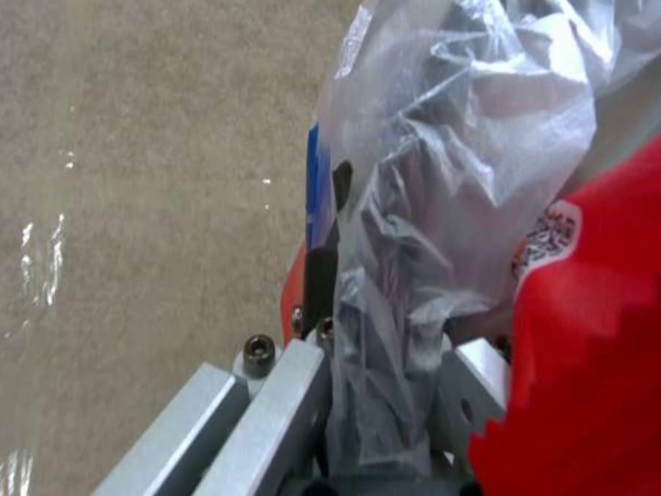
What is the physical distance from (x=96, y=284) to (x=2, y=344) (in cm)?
9.5

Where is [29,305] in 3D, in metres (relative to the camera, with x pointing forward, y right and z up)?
(0.388, -0.332, -0.048)

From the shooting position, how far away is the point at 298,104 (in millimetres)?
678

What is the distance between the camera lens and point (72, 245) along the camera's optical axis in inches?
16.98

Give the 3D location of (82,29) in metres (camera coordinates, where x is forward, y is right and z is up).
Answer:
(0.576, -0.408, 0.269)

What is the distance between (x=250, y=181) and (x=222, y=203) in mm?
56

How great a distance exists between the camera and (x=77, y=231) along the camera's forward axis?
44.0cm

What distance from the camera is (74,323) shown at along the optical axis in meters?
0.397

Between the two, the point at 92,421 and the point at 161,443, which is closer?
the point at 161,443

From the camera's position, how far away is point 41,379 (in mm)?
365

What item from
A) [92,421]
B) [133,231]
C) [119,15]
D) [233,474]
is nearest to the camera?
[233,474]

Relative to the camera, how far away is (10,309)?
0.380 metres

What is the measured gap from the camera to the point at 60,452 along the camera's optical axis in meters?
0.347

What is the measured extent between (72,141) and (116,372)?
0.865ft

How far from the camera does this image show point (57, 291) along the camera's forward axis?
404mm

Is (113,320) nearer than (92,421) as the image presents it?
No
